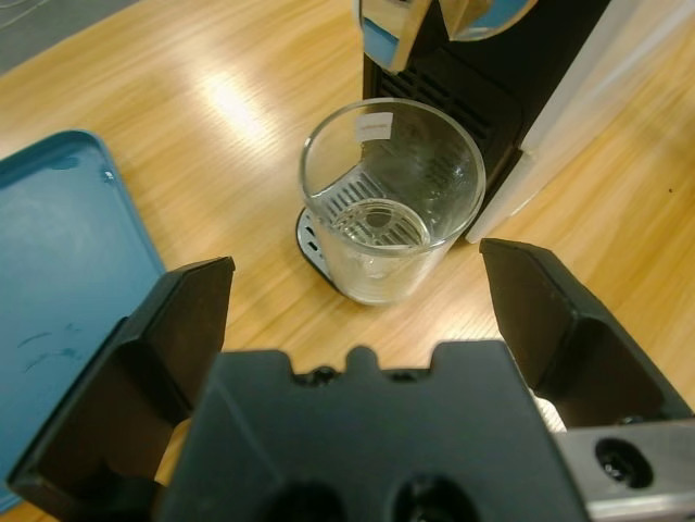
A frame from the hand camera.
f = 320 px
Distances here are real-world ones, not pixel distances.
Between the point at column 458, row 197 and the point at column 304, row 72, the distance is 23 cm.
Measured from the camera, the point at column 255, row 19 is 32 cm away.
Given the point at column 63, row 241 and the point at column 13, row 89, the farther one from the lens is the point at column 13, row 89.
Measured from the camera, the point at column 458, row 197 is 14 cm away.
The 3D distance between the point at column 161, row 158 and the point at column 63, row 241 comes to 9 cm.
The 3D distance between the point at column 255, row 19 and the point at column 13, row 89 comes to 24 cm.
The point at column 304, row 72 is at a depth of 29 cm.
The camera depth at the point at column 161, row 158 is 26 cm.
